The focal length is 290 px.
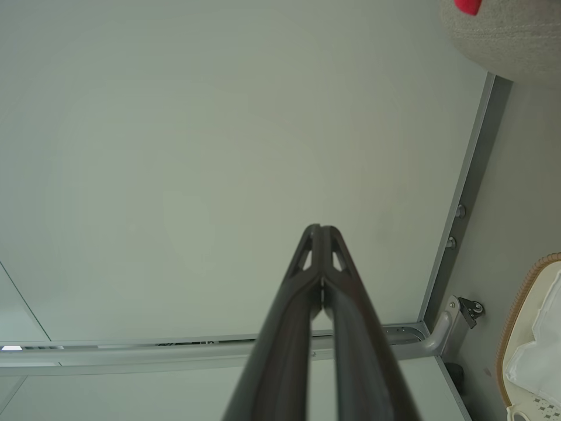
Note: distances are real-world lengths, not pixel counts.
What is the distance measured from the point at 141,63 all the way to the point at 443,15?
0.52 metres

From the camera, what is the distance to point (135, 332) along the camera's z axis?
90.3 cm

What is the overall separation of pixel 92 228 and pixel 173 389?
0.46 meters

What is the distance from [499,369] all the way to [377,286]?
0.40m

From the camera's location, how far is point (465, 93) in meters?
0.55

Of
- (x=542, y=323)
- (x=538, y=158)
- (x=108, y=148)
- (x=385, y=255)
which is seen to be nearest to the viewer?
(x=542, y=323)

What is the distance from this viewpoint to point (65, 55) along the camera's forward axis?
548mm

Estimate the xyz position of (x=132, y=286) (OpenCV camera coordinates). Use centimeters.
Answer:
(-39.5, 20.5, 81.3)

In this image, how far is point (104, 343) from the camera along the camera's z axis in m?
0.92

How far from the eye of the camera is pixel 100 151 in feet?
2.08

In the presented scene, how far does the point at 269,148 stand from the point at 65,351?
823 millimetres

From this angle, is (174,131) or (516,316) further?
(174,131)

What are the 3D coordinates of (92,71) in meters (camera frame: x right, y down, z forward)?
(-0.351, -0.260, 0.560)

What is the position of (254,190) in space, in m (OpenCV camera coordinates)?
(-0.059, -0.045, 0.678)

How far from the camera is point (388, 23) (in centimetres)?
50.4

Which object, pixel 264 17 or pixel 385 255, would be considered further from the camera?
pixel 385 255

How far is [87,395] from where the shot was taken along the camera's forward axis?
0.76 metres

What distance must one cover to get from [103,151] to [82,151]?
0.137 feet

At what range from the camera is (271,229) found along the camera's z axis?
727mm

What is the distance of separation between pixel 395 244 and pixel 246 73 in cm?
54.7

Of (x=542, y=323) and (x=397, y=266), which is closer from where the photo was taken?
(x=542, y=323)

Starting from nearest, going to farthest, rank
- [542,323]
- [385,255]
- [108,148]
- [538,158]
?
[542,323] < [538,158] < [108,148] < [385,255]

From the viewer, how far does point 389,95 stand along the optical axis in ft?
1.85
